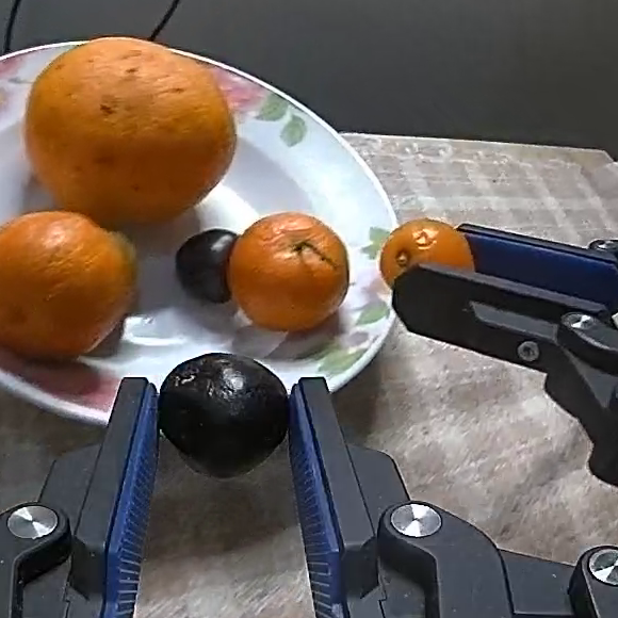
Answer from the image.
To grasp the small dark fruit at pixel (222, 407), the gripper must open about 23 millimetres.
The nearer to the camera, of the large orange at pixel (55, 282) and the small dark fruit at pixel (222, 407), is the small dark fruit.
